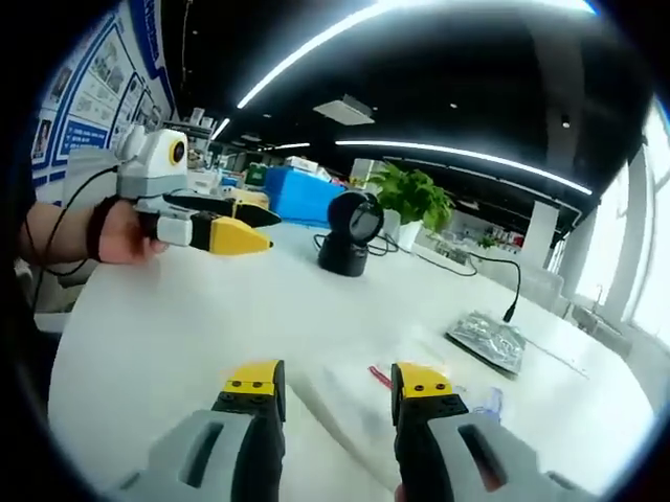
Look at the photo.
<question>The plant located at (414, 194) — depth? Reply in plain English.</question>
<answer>From the viewpoint of this photo, the plant located at (414, 194) is 749 mm away.</answer>
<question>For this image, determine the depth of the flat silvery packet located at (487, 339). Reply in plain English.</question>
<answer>The flat silvery packet located at (487, 339) appears at a camera distance of 243 mm.</answer>
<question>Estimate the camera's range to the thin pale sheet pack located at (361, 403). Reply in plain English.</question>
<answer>In this image, the depth of the thin pale sheet pack located at (361, 403) is roughly 125 mm.</answer>
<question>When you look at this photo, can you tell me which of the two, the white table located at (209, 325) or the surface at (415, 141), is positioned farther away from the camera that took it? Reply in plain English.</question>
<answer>Depth comparison of the white table located at (209, 325) and the surface at (415, 141): the farther is the surface at (415, 141).</answer>
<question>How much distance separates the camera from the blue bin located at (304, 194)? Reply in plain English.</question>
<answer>The blue bin located at (304, 194) is at a depth of 615 mm.</answer>
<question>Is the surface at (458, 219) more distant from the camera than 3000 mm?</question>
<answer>Yes</answer>
